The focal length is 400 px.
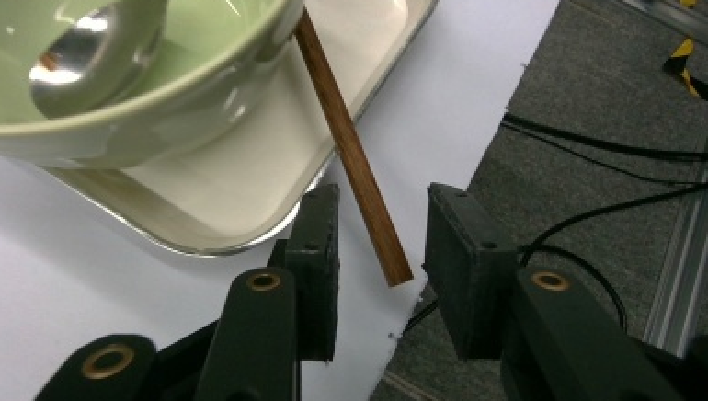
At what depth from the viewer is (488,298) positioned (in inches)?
2.91

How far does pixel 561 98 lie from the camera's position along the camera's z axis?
918mm

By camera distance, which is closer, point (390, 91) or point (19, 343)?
point (19, 343)

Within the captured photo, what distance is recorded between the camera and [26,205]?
0.13 metres

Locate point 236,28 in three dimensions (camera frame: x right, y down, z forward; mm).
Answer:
(-42, -61, 140)

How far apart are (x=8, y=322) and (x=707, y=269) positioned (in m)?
1.11

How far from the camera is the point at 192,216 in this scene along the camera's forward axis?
0.434 ft

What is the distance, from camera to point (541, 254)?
2.648ft

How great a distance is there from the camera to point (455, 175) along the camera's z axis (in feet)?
0.49

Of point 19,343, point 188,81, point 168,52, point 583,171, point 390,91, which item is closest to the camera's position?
point 188,81

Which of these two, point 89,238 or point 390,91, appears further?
point 390,91

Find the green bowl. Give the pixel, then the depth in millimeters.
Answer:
[135, 83], 122 millimeters

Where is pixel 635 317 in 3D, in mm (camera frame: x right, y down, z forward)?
(559, 232, 796)

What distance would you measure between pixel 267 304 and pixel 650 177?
3.495 feet

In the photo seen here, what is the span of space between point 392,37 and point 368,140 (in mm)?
46

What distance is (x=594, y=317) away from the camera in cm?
6.1

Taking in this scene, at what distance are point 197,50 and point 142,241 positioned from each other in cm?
6.8

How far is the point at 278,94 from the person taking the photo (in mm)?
149
